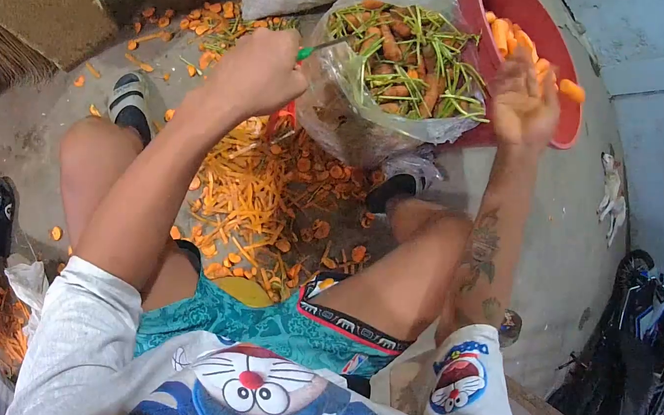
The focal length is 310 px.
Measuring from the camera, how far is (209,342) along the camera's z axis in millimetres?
345

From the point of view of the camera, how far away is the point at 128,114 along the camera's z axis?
2.013 ft

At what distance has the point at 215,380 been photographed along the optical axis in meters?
0.227

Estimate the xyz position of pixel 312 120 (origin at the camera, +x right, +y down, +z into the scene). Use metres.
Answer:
(-0.040, -0.194, 0.655)

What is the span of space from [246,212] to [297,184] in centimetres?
16.3

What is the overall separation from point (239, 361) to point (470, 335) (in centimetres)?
26.9

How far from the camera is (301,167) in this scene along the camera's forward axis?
2.783 ft

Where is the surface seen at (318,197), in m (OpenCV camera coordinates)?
(-0.038, -0.030, 0.866)

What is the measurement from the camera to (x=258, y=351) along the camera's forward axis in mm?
282

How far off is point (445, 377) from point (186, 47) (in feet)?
3.138

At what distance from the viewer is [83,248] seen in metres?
0.216

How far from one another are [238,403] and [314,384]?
0.078 m

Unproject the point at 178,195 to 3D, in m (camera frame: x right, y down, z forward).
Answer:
(-0.138, -0.012, 0.251)

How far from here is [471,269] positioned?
0.350 m

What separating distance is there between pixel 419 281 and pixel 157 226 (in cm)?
34.9

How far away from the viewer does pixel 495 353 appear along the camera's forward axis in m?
0.292

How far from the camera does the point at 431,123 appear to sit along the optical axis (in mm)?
501
